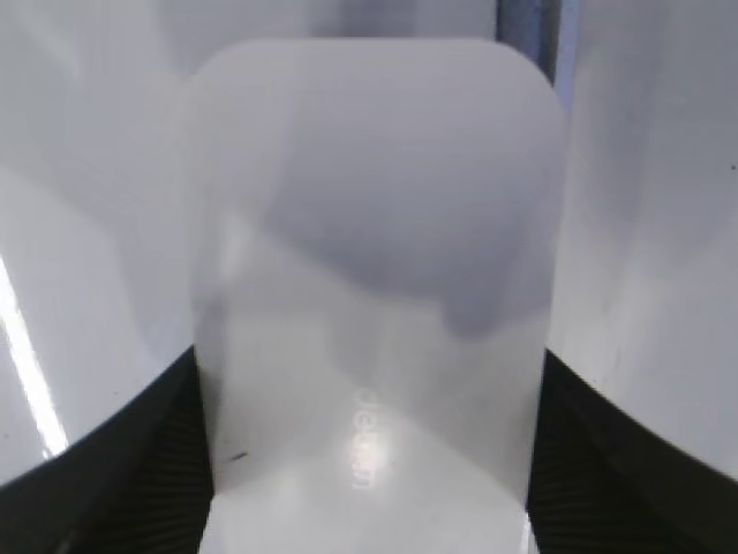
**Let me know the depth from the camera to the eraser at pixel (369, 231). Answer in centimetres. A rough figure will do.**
~10 centimetres

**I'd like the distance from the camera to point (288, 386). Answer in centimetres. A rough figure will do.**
~11 centimetres

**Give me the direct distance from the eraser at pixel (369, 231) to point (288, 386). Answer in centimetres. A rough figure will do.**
~3 centimetres

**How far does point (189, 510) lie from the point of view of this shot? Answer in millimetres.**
~95 millimetres

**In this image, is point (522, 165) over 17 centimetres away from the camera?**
no

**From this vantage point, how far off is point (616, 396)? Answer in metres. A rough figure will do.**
~0.20 metres

